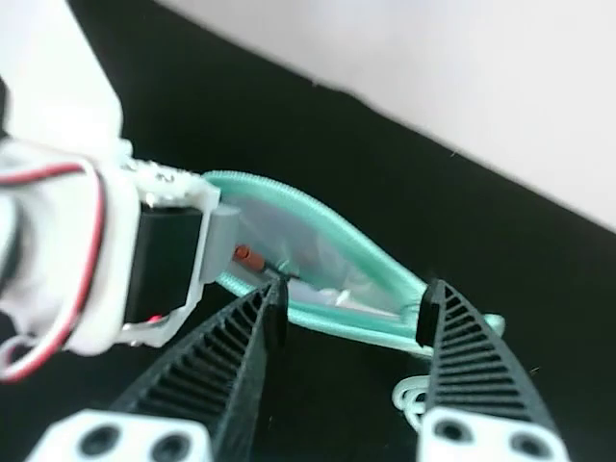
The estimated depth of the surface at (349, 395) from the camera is 35cm.
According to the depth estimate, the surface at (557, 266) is 39cm from the camera.
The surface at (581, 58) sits 32cm from the camera.
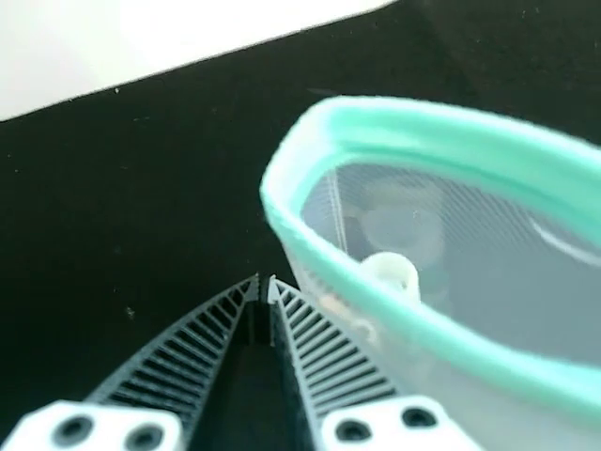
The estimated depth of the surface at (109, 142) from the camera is 30cm.
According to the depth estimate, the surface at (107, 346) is 26cm from the camera.
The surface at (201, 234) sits 28cm from the camera.
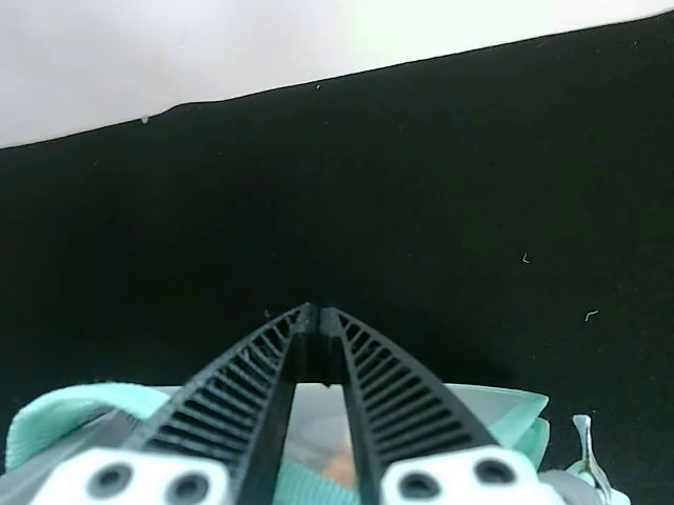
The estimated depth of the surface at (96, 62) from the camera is 39cm.
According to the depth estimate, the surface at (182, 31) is 36cm from the camera.
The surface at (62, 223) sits 47cm from the camera.
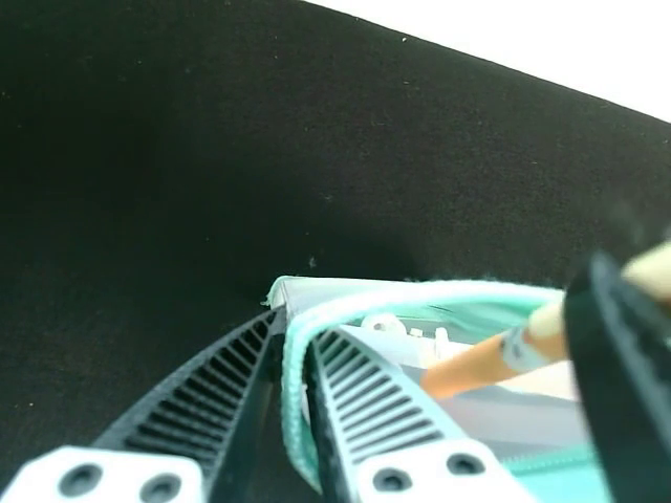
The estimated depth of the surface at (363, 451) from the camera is 8cm.
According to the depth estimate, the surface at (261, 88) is 23cm from the camera.
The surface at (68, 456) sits 7cm from the camera.
